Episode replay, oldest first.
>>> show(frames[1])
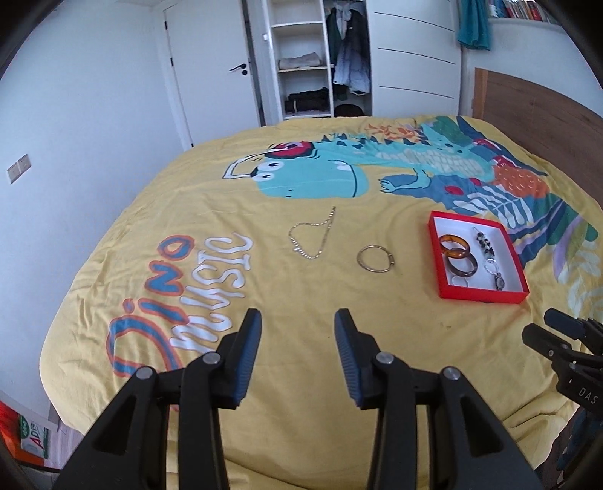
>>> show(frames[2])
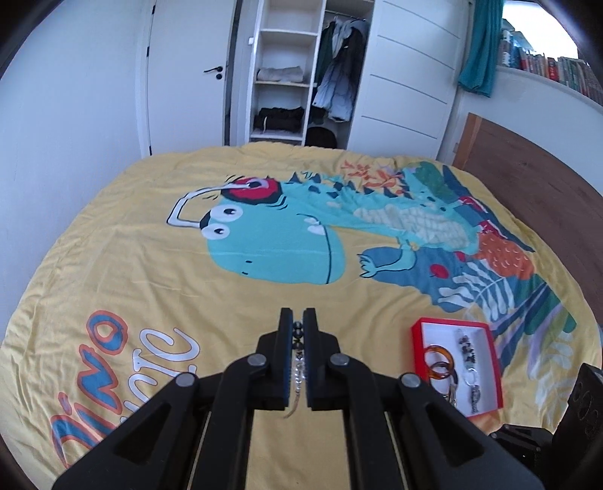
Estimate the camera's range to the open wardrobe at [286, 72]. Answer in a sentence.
The open wardrobe at [286, 72] lies at roughly 119 centimeters from the camera.

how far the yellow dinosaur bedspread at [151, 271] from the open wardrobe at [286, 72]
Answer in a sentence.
The Euclidean distance from the yellow dinosaur bedspread at [151, 271] to the open wardrobe at [286, 72] measures 149 centimeters.

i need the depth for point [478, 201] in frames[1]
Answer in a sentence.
Relative to the camera, point [478, 201] in frames[1] sits at a depth of 48 centimeters.

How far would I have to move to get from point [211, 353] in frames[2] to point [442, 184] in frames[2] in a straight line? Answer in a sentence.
The direct distance between point [211, 353] in frames[2] and point [442, 184] in frames[2] works out to 110 centimeters.

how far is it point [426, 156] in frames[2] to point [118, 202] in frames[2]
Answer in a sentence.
The Euclidean distance from point [426, 156] in frames[2] to point [118, 202] in frames[2] measures 187 centimeters.

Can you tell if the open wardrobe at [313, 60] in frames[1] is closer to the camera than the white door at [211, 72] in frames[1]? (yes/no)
Yes

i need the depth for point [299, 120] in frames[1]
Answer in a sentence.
From the lens, point [299, 120] in frames[1] is about 110 centimeters away.

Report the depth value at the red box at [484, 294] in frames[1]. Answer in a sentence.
The distance from the camera to the red box at [484, 294] in frames[1] comes out to 30 centimeters.

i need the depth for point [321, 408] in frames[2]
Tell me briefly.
The depth of point [321, 408] in frames[2] is 7 centimeters.

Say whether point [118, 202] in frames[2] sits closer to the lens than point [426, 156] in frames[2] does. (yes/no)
Yes

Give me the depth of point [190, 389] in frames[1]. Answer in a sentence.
The z-distance from the camera to point [190, 389] in frames[1] is 6 centimeters.

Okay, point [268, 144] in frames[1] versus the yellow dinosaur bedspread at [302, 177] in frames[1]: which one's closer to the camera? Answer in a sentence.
Of point [268, 144] in frames[1] and the yellow dinosaur bedspread at [302, 177] in frames[1], the one in front from the camera's view is the yellow dinosaur bedspread at [302, 177] in frames[1].

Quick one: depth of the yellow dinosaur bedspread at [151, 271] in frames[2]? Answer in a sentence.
The yellow dinosaur bedspread at [151, 271] in frames[2] appears at a camera distance of 41 centimeters.

